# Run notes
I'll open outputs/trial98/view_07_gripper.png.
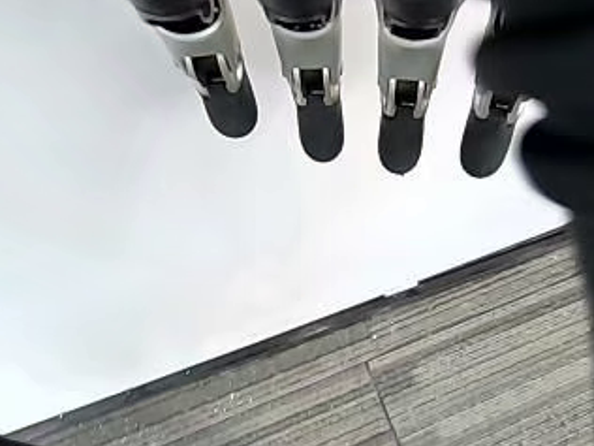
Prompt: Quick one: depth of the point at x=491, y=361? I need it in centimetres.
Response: Approximately 60.2 centimeters

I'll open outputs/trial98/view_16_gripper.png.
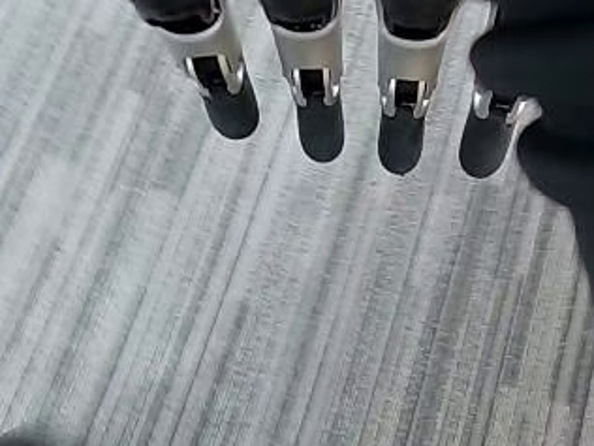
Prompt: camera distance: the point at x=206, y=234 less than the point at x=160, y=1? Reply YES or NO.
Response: NO

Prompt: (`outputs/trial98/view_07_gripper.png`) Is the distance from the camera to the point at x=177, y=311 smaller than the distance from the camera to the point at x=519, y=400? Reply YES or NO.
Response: YES

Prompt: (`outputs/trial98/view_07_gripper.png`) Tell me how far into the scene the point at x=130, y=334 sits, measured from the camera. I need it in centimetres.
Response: Approximately 48.8 centimeters

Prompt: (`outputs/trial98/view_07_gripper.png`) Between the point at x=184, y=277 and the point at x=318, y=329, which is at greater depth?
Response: The point at x=318, y=329

